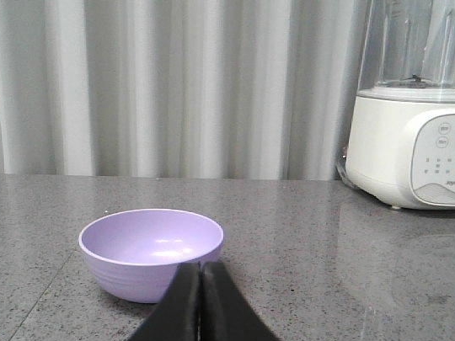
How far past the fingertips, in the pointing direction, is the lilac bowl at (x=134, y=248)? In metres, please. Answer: 0.280
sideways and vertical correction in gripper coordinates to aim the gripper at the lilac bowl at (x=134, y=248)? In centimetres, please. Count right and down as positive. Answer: (-6.7, 14.2)
